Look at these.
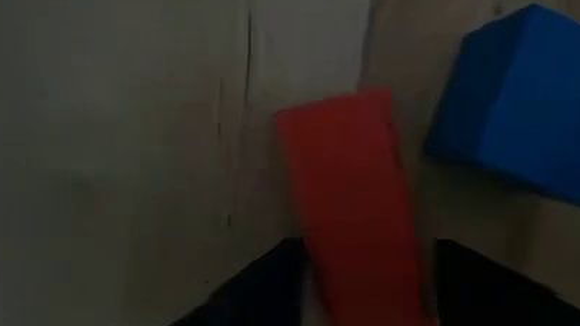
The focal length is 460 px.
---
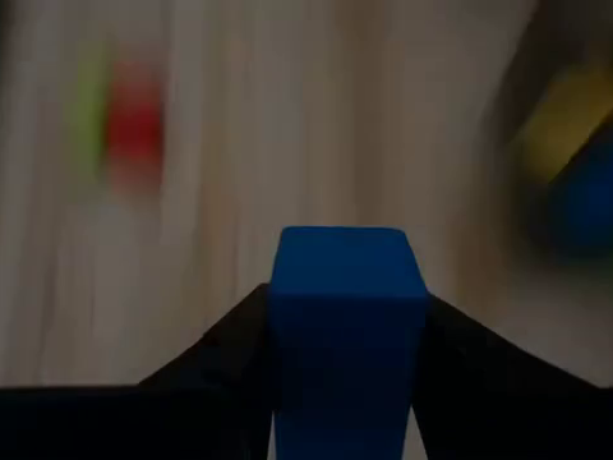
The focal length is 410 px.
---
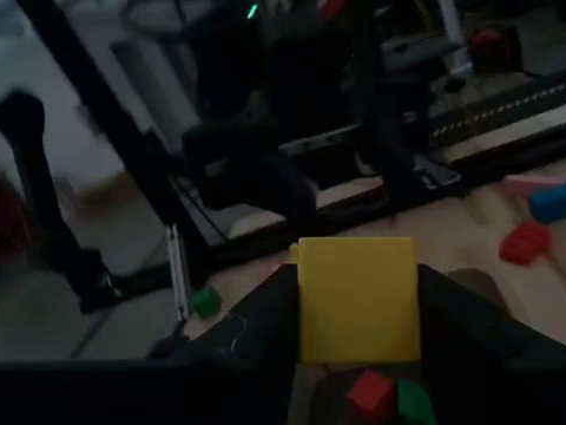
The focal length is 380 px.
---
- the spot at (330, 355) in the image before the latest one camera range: 8.1cm
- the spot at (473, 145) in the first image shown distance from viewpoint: 7.8cm
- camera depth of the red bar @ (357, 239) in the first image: 9.1cm
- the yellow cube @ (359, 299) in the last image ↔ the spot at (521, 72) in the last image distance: 398.4cm
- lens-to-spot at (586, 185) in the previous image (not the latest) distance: 20.0cm
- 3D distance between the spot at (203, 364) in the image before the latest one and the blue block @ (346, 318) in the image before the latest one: 2.8cm
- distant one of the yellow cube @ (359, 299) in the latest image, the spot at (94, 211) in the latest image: the spot at (94, 211) in the latest image
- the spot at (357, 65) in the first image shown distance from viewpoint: 10.2cm
